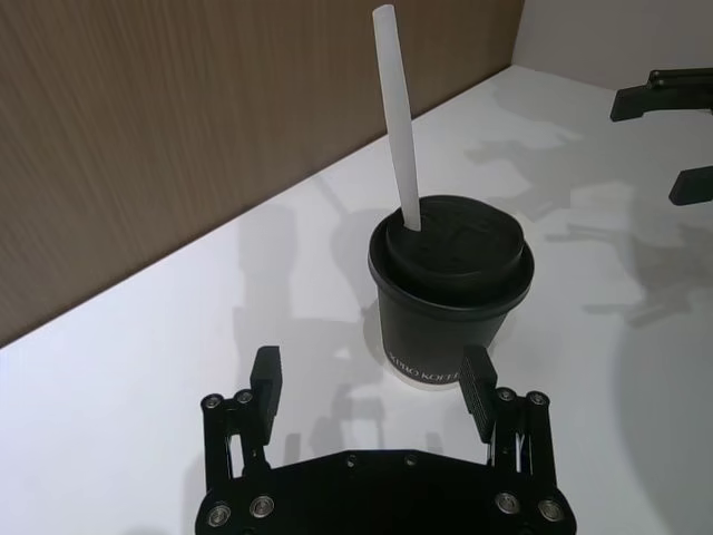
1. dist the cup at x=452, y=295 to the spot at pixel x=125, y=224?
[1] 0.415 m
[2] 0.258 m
2
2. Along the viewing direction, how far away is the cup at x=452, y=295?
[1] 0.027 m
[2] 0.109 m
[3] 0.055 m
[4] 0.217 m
4
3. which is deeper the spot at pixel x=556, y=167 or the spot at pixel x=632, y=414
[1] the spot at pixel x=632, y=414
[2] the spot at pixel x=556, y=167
2
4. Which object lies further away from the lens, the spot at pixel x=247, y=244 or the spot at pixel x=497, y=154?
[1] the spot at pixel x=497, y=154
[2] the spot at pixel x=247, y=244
1
